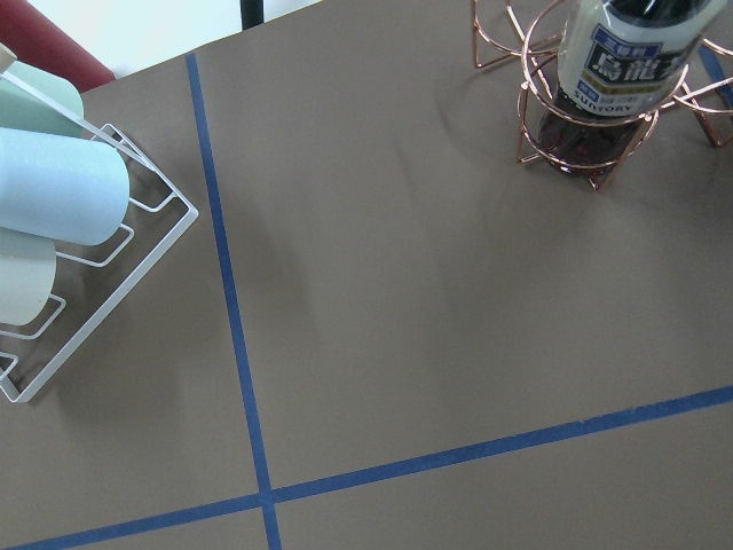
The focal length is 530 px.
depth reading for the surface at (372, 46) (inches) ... 17.8
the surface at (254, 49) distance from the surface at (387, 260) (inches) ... 9.2
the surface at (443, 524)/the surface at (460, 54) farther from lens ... surface at (460, 54)
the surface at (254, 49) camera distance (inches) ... 18.8
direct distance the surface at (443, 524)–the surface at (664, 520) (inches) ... 5.5
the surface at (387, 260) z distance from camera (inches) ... 16.2
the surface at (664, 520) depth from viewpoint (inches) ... 13.3
